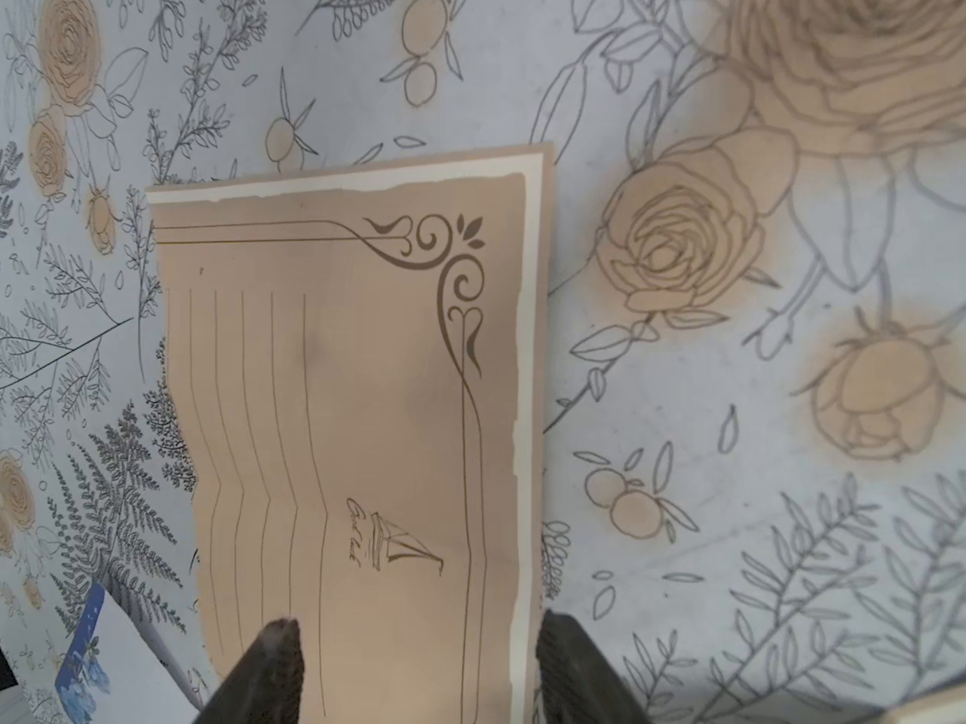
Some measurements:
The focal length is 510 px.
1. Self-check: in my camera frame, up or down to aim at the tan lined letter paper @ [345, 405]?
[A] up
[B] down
A
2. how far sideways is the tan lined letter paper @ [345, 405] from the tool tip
1.8 cm left.
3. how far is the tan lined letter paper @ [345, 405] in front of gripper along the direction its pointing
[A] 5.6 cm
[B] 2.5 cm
A
